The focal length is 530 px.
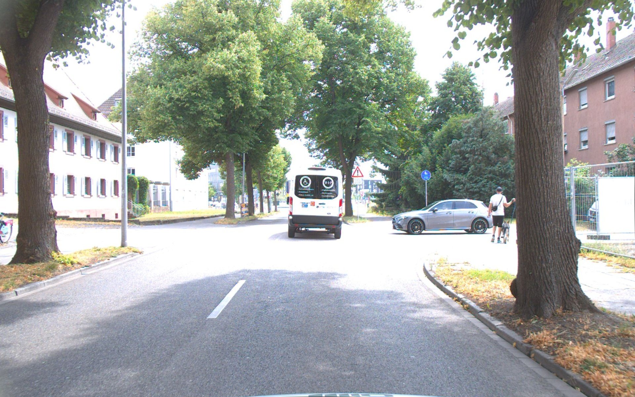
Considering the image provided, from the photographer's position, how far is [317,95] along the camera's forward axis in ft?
154

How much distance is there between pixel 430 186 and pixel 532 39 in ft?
99.0

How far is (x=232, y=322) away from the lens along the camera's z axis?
21.5 feet

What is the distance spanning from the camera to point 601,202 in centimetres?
1789

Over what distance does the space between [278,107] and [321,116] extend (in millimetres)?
14103

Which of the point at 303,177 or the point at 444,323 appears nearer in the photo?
the point at 444,323

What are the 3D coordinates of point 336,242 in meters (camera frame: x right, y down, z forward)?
(0.47, 1.52, 18.16)

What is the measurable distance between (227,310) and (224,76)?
78.0ft

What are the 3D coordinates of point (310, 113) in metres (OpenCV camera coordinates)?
(-1.08, -6.60, 45.39)

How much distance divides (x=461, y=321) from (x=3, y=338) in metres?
5.32

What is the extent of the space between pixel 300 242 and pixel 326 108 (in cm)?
2588

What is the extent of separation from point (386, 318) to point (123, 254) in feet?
30.1

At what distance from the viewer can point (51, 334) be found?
6.09m

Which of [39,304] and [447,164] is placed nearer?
[39,304]

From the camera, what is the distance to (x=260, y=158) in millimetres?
47413

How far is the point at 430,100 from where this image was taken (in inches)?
1719

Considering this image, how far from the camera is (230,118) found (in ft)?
113

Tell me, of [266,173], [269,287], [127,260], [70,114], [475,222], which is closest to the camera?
[269,287]

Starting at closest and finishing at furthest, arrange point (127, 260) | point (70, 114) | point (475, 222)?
point (127, 260), point (475, 222), point (70, 114)

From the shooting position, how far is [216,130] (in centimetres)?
3334

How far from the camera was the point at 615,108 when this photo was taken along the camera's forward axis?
112 ft

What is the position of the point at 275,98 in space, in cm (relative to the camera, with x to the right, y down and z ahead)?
(-299, -581, 3369)

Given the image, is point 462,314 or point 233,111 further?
point 233,111
